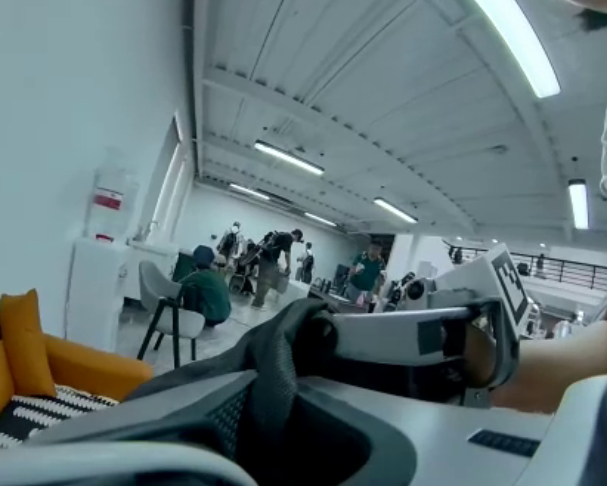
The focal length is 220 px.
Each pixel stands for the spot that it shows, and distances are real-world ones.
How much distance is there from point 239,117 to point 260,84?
2.781 ft

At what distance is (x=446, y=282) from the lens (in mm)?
181

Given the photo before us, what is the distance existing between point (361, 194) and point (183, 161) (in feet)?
11.14

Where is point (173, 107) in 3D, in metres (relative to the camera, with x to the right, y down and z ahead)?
(-1.301, -1.485, 1.935)

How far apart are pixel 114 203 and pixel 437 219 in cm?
492.0

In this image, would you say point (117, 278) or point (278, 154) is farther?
point (278, 154)

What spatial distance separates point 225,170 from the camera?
12.901 feet

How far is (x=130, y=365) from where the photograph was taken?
57.8 centimetres

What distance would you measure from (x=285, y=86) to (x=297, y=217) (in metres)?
2.42

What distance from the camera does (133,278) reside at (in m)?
1.80

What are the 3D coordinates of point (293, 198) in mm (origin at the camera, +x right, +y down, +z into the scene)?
(-184, -841, 4216)

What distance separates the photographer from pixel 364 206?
14.567 ft

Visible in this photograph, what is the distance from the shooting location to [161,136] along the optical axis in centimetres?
187.5

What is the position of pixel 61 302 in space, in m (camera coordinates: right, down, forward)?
(-1.310, 0.301, 0.759)

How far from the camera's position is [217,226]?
3.94 meters

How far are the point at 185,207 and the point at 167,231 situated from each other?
1.858 ft

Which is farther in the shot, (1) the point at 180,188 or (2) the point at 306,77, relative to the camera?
(1) the point at 180,188

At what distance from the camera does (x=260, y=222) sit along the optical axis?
4.12 meters

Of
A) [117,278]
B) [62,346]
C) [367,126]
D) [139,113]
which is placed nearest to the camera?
[62,346]

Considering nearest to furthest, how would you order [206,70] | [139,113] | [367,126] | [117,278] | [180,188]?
[117,278] < [139,113] < [206,70] < [367,126] < [180,188]

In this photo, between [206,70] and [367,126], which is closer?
[206,70]

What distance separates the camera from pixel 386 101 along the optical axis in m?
2.08

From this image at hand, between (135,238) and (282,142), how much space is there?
2.64m
